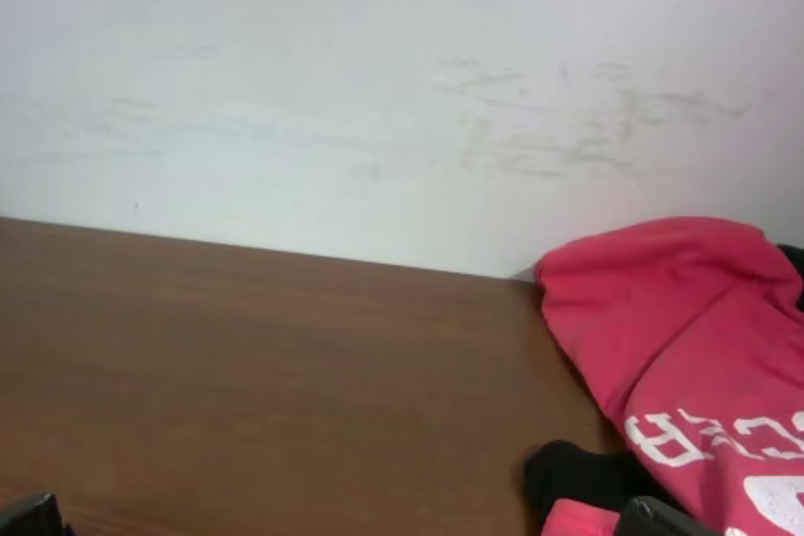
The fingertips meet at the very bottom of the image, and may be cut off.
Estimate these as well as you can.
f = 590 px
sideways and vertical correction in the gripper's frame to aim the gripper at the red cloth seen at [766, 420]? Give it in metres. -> Right by 0.272 m, then down by 0.149 m
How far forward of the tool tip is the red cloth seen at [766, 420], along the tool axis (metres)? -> 0.241 m
